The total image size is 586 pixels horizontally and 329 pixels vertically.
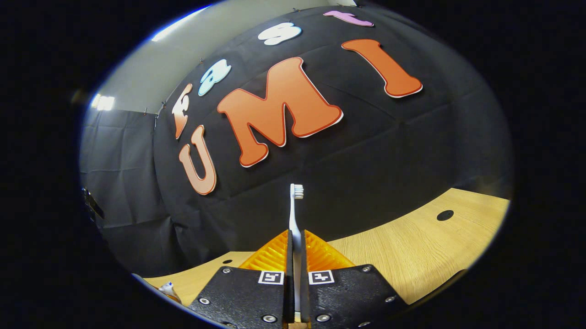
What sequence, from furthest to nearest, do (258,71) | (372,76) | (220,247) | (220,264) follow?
(220,247) > (220,264) > (258,71) > (372,76)

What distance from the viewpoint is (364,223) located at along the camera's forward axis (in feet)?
1.289

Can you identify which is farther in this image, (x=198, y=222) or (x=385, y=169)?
(x=198, y=222)

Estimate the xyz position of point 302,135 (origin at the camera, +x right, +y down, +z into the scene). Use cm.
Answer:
(2.5, -10.6, 40.5)

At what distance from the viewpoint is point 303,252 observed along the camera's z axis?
0.322 ft

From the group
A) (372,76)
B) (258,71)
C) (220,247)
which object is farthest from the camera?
(220,247)

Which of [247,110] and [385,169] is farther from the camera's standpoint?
[247,110]

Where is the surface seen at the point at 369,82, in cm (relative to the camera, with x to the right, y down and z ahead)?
(21.6, -27.8, 30.8)

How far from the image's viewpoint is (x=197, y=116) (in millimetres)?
543

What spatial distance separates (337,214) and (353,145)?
0.239 meters

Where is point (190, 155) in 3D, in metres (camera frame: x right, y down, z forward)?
(-0.518, -0.074, 0.597)

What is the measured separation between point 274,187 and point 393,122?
426 mm

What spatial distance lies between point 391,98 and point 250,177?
1.740 feet

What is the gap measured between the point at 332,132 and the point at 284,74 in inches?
10.49

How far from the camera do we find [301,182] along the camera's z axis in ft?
1.432

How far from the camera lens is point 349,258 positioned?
0.285 metres

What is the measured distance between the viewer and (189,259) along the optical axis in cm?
49.3

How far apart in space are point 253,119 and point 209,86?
37.6 centimetres

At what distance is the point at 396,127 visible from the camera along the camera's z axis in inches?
12.40

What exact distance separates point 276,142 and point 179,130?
25.18 inches

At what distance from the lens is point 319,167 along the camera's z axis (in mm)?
410

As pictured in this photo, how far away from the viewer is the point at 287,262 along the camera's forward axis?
0.081m
